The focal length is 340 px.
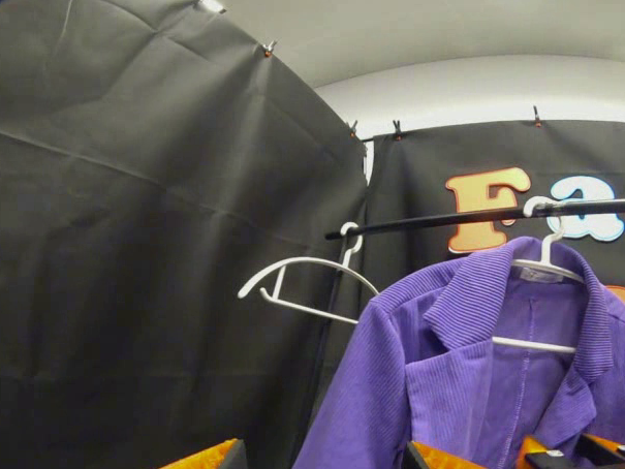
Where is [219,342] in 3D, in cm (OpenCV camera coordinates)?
(-19.5, 24.5, 62.6)

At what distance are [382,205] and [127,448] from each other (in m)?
1.099

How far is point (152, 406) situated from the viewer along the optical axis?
1.553 ft

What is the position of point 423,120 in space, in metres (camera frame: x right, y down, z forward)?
(0.439, -0.552, 1.242)

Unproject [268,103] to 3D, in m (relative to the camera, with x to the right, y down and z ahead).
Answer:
(-0.128, -0.429, 0.875)

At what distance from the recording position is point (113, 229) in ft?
1.623

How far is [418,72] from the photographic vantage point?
2105mm

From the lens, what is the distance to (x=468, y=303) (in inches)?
10.76

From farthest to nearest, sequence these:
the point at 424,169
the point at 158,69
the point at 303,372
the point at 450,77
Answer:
the point at 450,77 > the point at 424,169 > the point at 303,372 > the point at 158,69

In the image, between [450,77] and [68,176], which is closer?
[68,176]

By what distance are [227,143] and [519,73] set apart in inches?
80.33

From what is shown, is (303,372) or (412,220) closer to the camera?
(412,220)

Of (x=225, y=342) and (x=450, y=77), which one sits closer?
(x=225, y=342)

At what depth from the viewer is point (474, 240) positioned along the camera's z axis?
33.56 inches

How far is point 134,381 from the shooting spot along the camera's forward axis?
18.26 inches

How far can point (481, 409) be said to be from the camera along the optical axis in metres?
0.233

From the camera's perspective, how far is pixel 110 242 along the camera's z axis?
1.598 ft

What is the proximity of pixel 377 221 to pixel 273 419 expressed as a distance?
0.790 metres

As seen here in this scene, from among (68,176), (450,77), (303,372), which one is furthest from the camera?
(450,77)

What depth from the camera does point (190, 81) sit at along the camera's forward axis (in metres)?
0.663

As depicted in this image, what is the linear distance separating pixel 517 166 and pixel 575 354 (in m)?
0.823

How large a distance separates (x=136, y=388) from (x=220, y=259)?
0.340 meters

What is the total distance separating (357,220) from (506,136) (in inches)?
24.96
